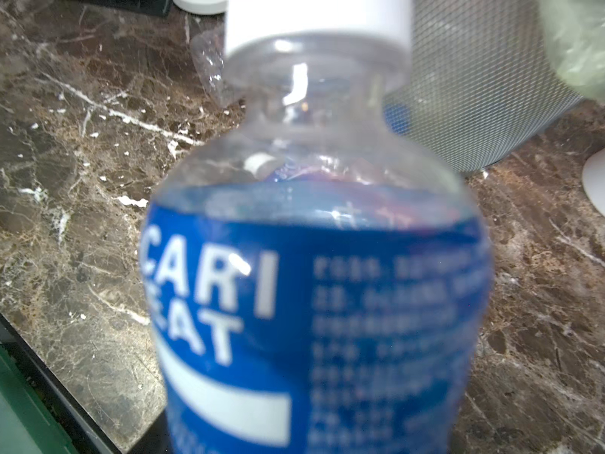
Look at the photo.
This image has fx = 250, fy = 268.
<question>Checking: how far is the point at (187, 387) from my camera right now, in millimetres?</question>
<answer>77 mm</answer>
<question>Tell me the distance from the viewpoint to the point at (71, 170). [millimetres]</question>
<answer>252 mm</answer>
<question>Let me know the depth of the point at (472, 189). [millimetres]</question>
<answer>275 mm</answer>
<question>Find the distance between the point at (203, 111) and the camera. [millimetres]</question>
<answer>287 mm</answer>
